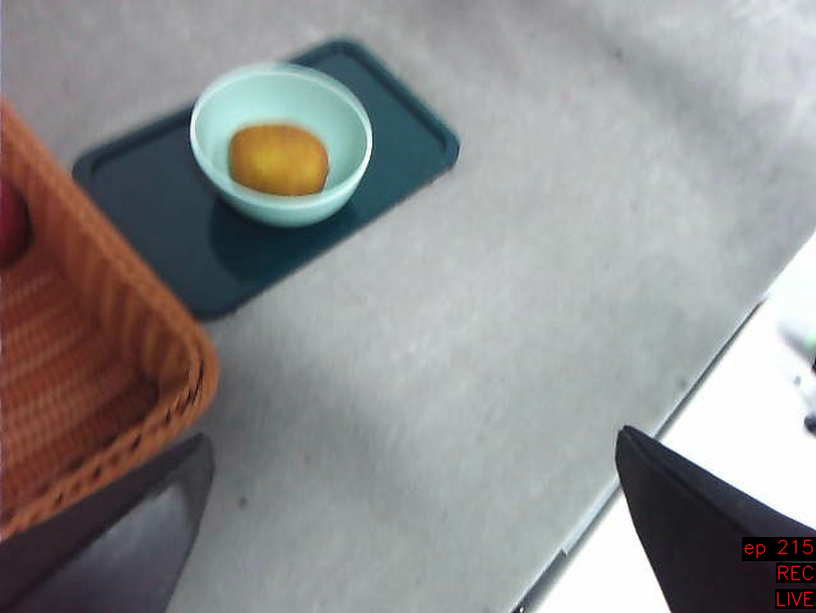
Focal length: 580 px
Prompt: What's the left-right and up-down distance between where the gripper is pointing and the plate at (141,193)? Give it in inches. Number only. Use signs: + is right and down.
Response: [-8, +0]

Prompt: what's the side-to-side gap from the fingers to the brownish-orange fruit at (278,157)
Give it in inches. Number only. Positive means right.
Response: -4

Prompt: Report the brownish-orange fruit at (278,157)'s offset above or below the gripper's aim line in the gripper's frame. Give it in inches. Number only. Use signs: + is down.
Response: -1

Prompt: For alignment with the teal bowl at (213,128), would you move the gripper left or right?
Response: left

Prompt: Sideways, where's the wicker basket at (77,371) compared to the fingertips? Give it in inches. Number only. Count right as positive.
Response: -8

